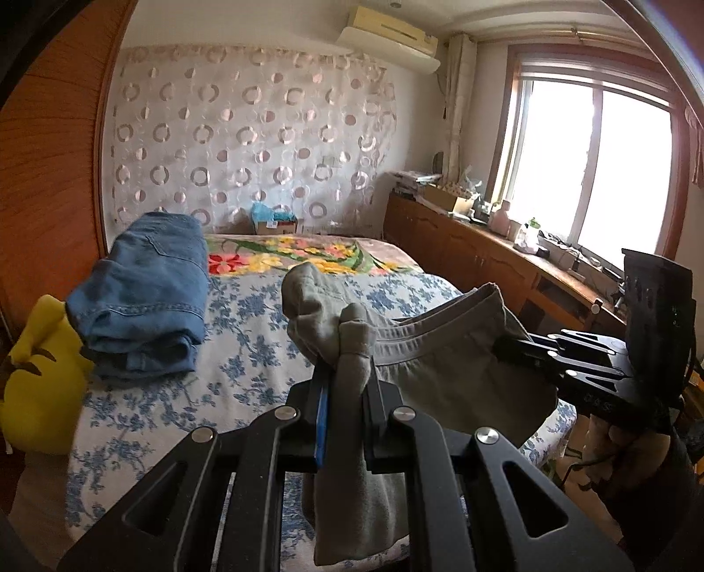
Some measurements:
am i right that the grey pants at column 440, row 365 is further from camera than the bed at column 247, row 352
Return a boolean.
false

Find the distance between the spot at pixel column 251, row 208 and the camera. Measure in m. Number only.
1.840

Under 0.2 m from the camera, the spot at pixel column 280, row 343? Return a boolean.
false

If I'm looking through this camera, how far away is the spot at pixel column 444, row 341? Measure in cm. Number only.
16.4

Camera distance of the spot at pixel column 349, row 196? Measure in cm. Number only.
206.1

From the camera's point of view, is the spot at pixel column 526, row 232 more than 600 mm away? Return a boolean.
true

